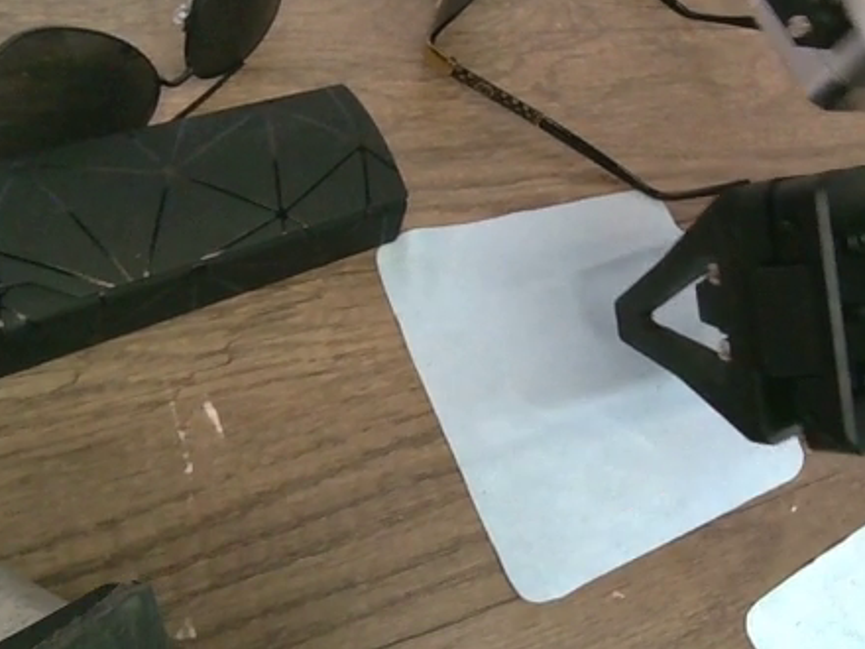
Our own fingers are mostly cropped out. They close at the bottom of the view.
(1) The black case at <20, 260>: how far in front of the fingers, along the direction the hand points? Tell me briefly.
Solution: I'd say 5.1 inches.
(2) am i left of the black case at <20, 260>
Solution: No.
